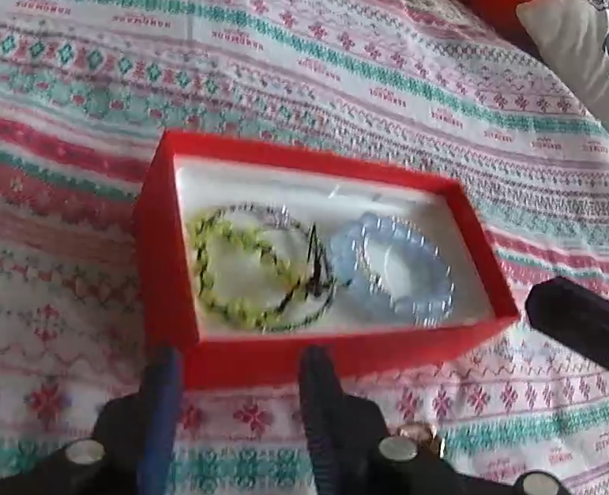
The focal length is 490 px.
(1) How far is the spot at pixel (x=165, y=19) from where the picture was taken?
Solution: Approx. 304 mm.
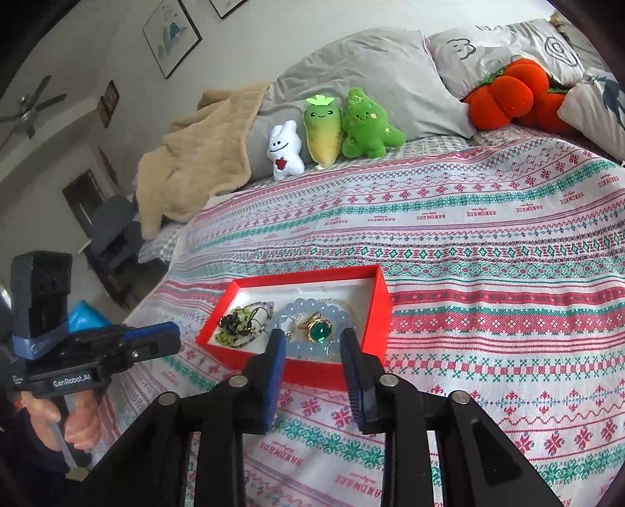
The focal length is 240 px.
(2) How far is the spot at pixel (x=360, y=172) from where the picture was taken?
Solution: Approx. 404 mm.
